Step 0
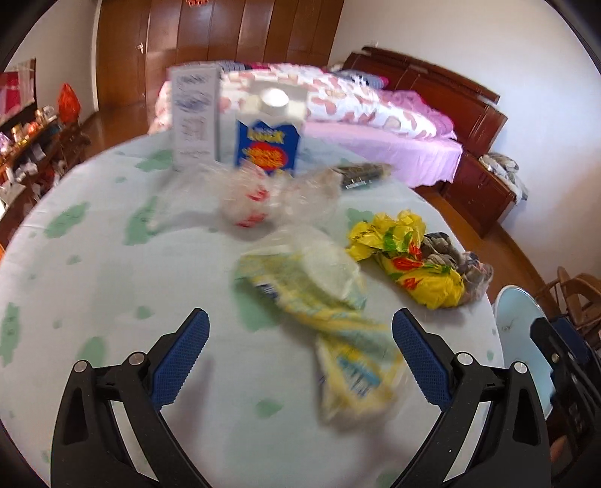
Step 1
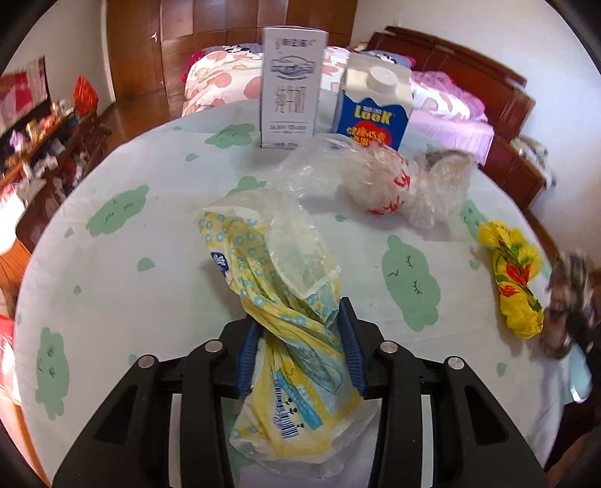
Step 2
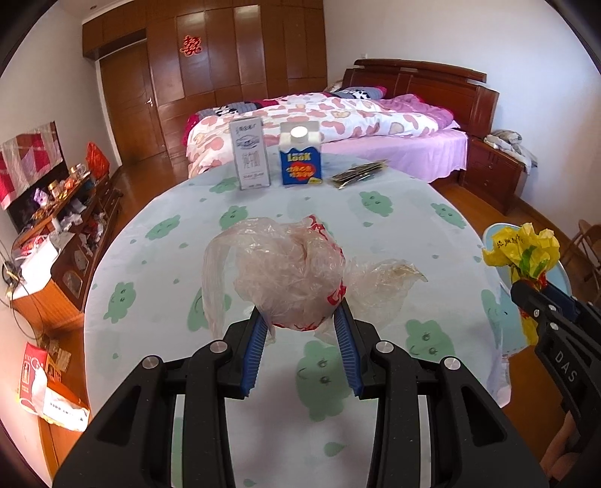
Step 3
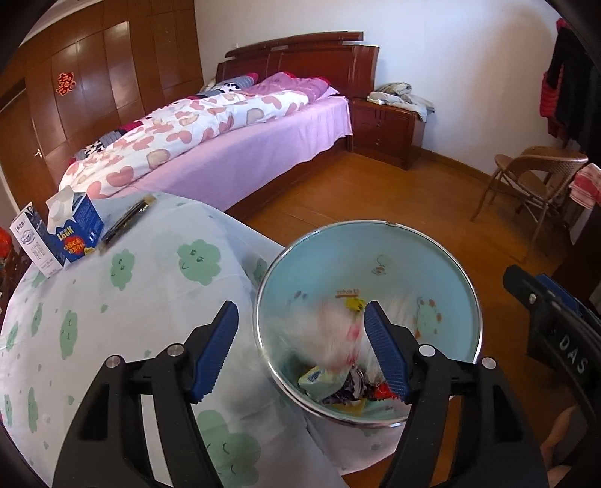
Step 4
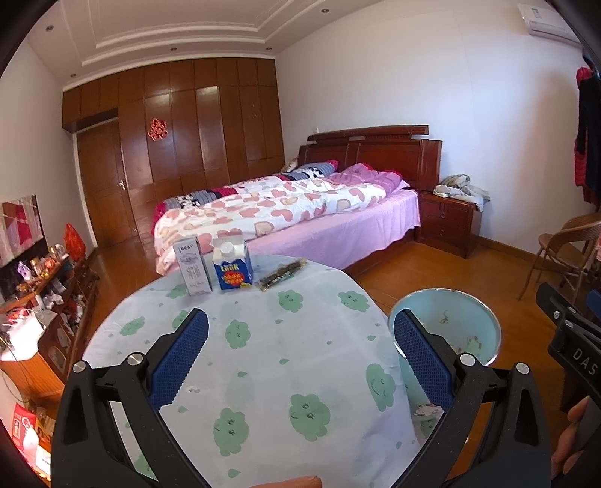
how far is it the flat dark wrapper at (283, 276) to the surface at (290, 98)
376.1 cm.

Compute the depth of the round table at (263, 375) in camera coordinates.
27.8 cm.

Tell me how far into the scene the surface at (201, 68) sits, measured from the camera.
257.1 cm.

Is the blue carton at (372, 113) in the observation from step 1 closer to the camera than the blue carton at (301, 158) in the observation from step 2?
Yes.

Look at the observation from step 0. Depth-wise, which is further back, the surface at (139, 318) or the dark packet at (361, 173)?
The dark packet at (361, 173).

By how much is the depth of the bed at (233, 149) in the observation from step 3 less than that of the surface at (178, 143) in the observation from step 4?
184.3 cm.

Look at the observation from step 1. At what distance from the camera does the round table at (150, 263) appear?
13.2 cm.

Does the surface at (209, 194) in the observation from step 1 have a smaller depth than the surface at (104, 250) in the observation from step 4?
Yes.

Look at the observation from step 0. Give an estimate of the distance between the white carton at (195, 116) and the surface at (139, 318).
20.5 cm.

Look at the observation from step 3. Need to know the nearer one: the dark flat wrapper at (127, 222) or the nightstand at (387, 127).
The dark flat wrapper.

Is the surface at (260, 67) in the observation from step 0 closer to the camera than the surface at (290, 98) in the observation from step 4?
Yes.

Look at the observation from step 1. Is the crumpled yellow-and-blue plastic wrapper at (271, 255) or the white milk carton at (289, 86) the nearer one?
The crumpled yellow-and-blue plastic wrapper.

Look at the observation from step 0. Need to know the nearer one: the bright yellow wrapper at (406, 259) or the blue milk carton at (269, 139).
The bright yellow wrapper.

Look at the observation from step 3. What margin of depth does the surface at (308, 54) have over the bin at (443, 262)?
132.5 cm.

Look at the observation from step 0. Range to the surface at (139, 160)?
24.6 cm.

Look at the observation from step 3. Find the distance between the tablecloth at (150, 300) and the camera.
18.9 cm.

